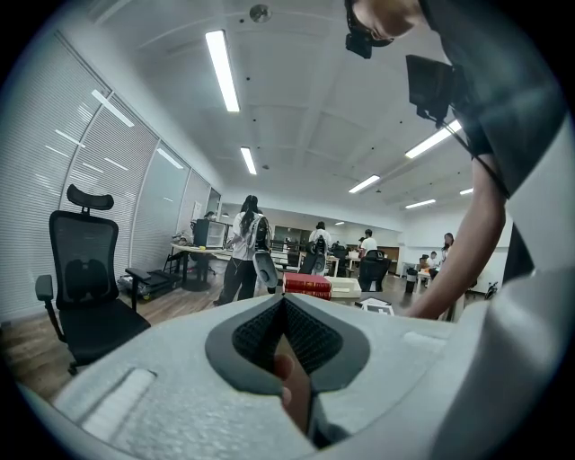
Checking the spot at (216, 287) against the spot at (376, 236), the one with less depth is the spot at (216, 287).
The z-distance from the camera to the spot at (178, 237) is 2.00 m.
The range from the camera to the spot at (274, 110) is 2.46 m.
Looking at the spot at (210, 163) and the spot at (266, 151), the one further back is the spot at (266, 151).
